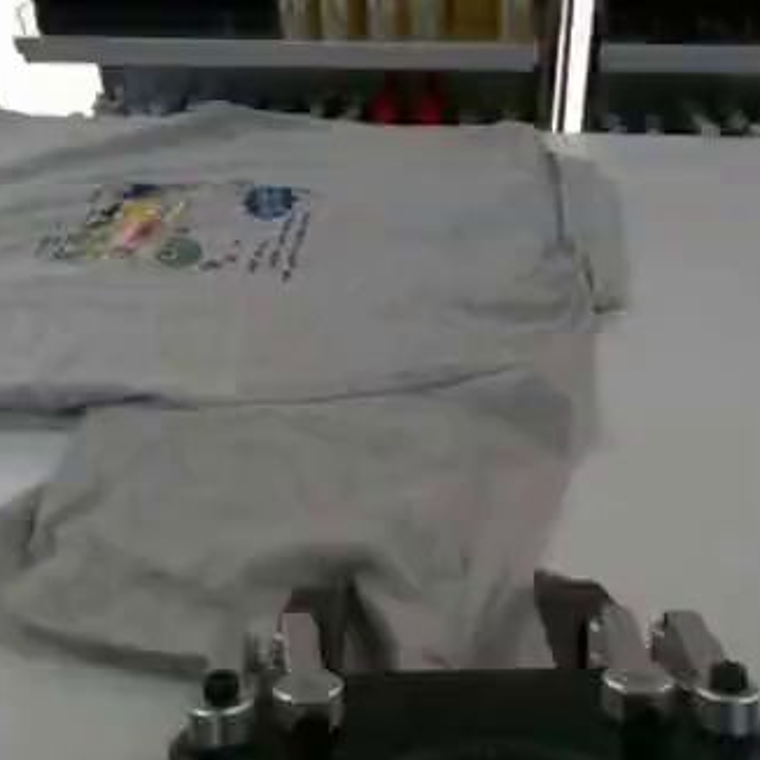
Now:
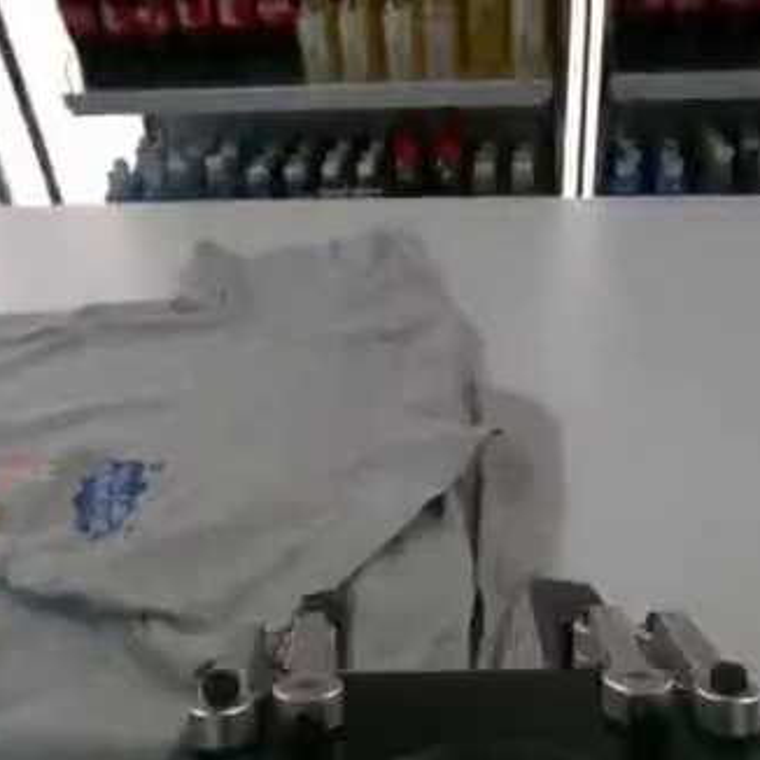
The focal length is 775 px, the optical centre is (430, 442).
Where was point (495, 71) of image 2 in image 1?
[481, 33]
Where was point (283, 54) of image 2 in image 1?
[256, 9]
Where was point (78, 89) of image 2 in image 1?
[31, 32]
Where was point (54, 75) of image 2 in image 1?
[7, 22]
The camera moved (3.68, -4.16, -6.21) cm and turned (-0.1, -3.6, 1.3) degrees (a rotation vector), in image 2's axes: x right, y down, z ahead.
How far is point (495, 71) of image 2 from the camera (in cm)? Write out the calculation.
Same point in image 1: (481, 33)
Lens distortion: small
Without the rotation = (481, 33) rotated by (0.1, 3.6, -1.3) degrees = (521, 27)
Parallax in y = 27 − 71 = -44 px
Pixels from centre = 27 − 442 = -415 px
Depth = (focal length × move down − pixels from centre × move ahead) / parallax = (775 × (-4.16) − (-415) × (-6.21)) / (-44) = (-3224 − 2577.15) / (-44) = -5801.15 / (-44) = 131.8 cm
